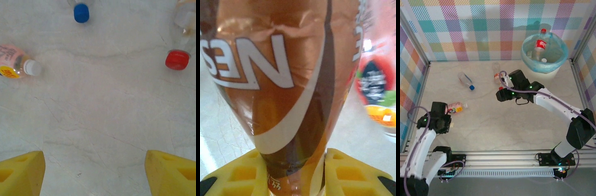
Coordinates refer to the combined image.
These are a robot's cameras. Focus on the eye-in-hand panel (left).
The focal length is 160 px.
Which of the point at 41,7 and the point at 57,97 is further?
the point at 41,7

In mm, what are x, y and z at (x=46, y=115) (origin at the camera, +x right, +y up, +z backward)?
(-105, -36, -325)

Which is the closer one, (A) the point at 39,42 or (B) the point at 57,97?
(B) the point at 57,97

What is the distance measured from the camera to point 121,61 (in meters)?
0.30

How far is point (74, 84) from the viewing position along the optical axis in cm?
32.0

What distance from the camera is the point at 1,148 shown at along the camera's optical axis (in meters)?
0.34

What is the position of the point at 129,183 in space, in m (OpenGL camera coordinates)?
(0.050, -0.134, -0.253)

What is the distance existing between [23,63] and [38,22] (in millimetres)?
135

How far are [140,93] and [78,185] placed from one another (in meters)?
0.19

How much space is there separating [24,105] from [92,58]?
0.18m

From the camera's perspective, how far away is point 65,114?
1.026 feet

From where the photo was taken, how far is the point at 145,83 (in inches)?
10.99

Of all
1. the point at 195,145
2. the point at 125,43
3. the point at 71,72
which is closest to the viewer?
the point at 195,145

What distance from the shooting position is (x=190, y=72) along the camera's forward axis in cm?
26.1

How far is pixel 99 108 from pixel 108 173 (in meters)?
0.11

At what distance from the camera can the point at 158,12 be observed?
30.0 centimetres

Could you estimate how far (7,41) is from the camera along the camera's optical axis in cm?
40.9
